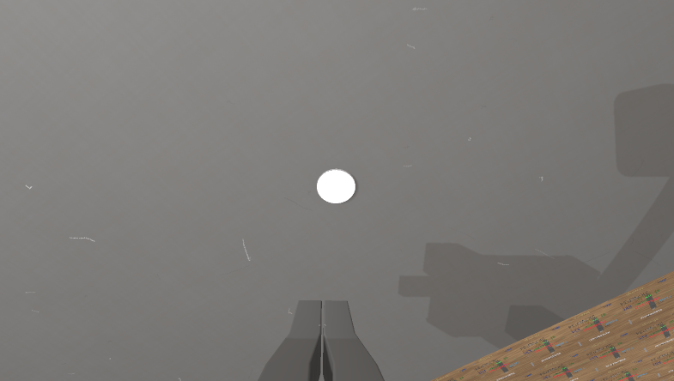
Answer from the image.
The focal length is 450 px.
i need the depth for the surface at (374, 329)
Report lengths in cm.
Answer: Roughly 32.3cm.
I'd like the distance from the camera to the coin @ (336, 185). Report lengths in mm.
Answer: I'd estimate 257mm.
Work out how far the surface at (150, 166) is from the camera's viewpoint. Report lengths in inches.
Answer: 9.9in, roughly.
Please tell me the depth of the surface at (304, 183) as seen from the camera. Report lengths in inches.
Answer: It's 10.2in away.
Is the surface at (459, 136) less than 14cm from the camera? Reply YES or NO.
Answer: NO
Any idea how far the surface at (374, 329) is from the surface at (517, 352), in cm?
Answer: About 119.1cm, straight-line.
